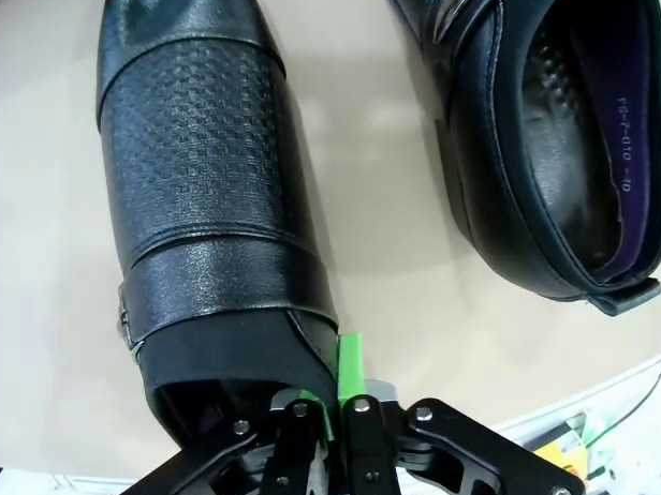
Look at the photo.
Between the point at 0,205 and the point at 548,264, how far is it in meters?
Around 0.276 metres
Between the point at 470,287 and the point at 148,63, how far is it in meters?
Around 0.189 metres
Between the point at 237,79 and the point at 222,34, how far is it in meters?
Around 0.021 metres
